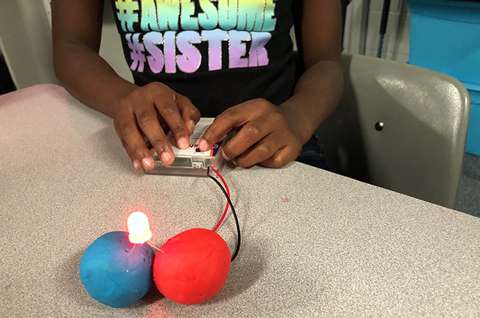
required jaw opening for the red play dough ball at (192,266) = 4.3 centimeters
the red play dough ball at (192,266)/the red wire at (228,193) farther from lens = The red wire
the blue play dough ball at (116,270) measured width = 4.5 centimeters
the chair backrest at (398,129) → the red wire at (228,193) length = 24.7 centimeters
